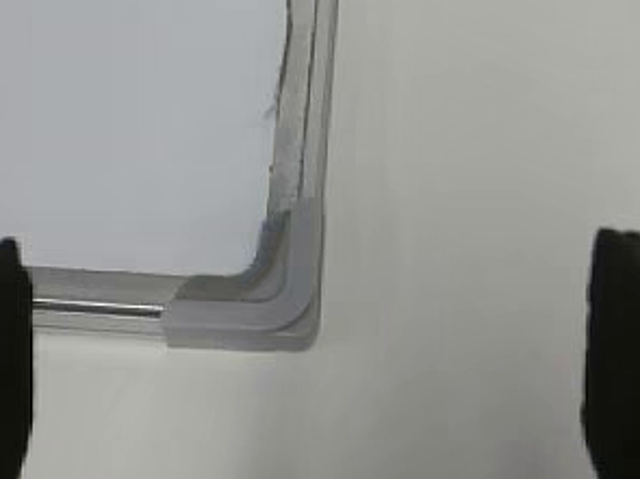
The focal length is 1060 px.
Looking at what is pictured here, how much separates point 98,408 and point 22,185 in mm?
81

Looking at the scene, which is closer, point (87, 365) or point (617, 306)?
point (617, 306)

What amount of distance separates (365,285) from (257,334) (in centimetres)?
4.1

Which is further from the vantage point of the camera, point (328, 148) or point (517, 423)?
point (328, 148)

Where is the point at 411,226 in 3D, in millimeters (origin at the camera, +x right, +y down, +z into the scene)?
(30, -4, 357)

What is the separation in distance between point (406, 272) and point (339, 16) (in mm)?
108

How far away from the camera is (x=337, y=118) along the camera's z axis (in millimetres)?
377

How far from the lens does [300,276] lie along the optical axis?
334 mm

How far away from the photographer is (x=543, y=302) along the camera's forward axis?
0.34 meters

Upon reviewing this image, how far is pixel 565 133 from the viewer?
1.222 ft

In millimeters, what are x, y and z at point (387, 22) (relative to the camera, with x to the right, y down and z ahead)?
(26, -82, 395)

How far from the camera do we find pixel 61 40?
385 mm

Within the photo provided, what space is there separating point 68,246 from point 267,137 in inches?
2.97

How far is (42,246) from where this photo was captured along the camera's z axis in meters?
0.35

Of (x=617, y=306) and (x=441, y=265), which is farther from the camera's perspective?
(x=441, y=265)

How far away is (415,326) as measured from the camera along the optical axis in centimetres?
34.1

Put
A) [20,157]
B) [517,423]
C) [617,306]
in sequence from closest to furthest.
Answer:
[617,306] < [517,423] < [20,157]

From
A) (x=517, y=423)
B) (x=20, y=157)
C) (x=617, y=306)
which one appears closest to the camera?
(x=617, y=306)

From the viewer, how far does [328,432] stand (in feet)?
1.07

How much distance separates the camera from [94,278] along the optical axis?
1.109 ft

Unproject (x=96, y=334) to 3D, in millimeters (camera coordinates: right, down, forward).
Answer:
(-70, 29, 340)

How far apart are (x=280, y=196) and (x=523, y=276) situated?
0.272ft

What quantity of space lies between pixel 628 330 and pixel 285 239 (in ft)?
0.79
